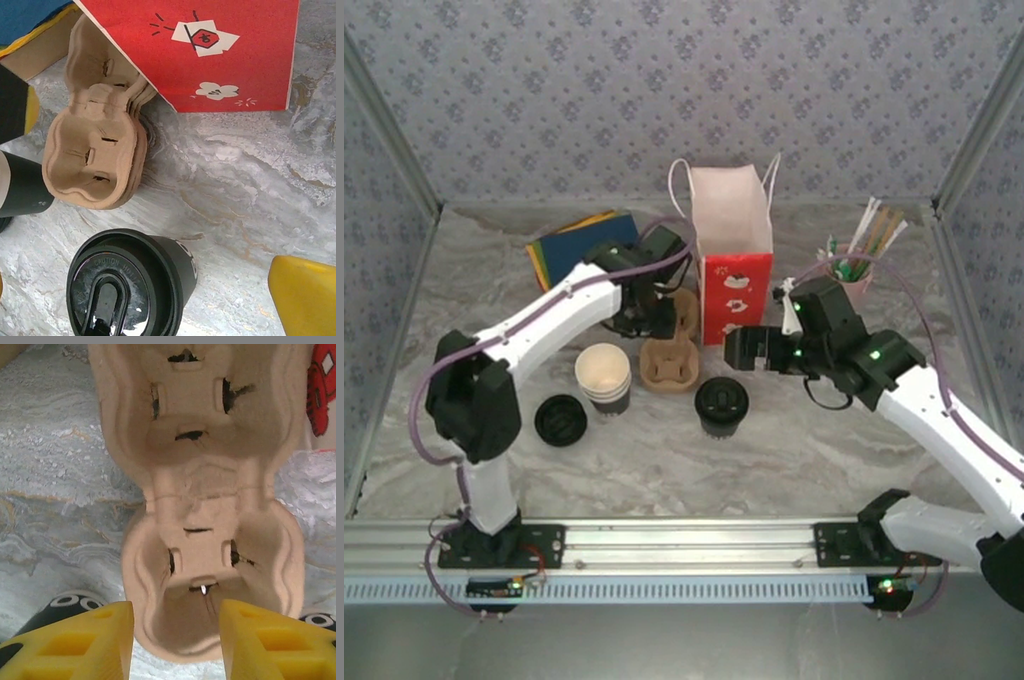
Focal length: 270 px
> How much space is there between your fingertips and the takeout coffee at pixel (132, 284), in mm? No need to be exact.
It measures 88 mm.
